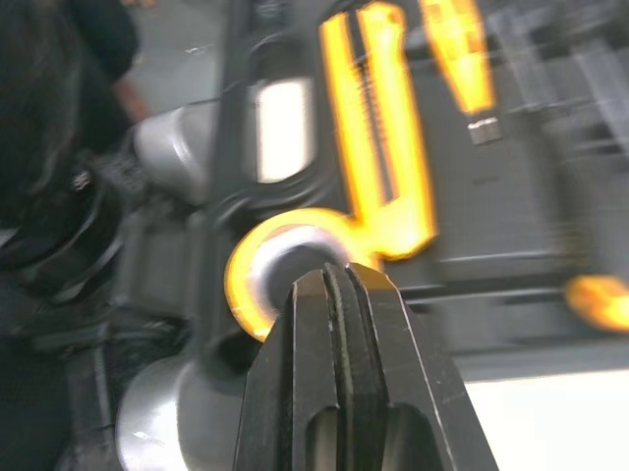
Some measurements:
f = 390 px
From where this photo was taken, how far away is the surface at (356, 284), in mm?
It's about 77 millimeters away.

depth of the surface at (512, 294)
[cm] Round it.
12 centimeters.

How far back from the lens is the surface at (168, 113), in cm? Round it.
36 centimeters.

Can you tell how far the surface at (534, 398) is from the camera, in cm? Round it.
Maybe 12 centimeters.

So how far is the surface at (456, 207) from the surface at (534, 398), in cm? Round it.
approx 7 centimeters

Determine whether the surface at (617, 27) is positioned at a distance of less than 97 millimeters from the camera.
Nope

